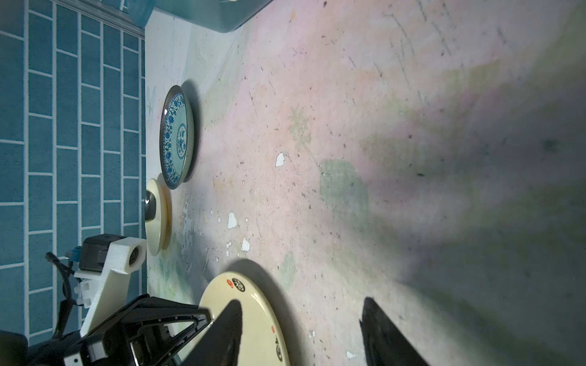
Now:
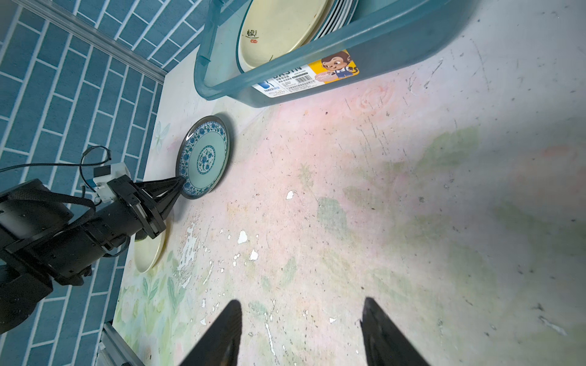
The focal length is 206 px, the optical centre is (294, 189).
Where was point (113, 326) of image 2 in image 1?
hidden
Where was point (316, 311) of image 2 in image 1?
[327, 336]
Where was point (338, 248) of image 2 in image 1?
[356, 245]
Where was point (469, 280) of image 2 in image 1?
out of view
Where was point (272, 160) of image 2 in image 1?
[254, 109]
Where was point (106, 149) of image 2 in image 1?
[102, 127]
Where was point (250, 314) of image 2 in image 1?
[248, 318]
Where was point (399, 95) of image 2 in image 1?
out of view
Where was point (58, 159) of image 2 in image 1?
[55, 145]
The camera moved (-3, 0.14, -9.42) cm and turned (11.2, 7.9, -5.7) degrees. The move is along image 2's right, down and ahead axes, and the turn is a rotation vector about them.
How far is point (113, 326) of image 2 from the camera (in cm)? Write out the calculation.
Match in image 1: hidden, so can't triangulate
Depth by eye ≈ 55.3 cm
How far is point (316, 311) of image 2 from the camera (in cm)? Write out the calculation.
Match in image 1: (327, 336)
Lens distortion: small, but non-square pixels can throw off triangulation
Depth by eye ≈ 21.5 cm
